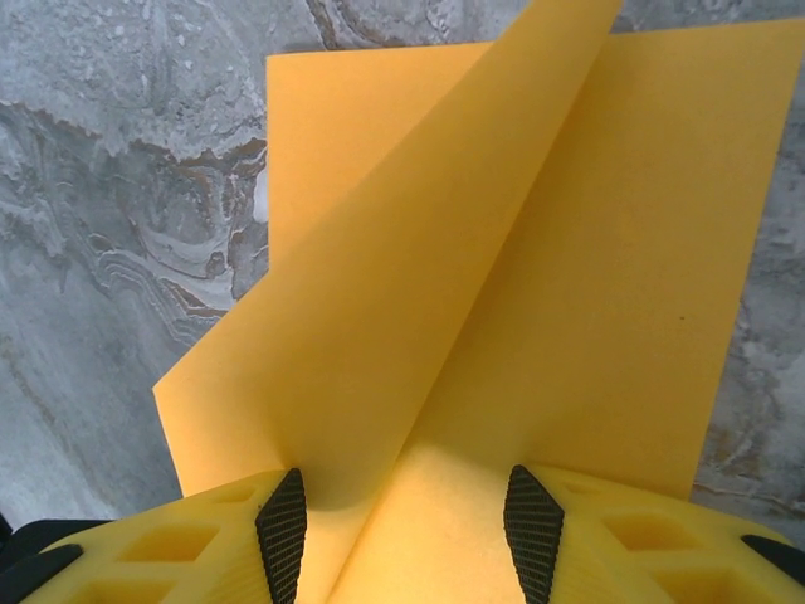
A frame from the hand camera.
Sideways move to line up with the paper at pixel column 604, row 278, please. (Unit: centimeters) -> 3.0 centimeters to the right
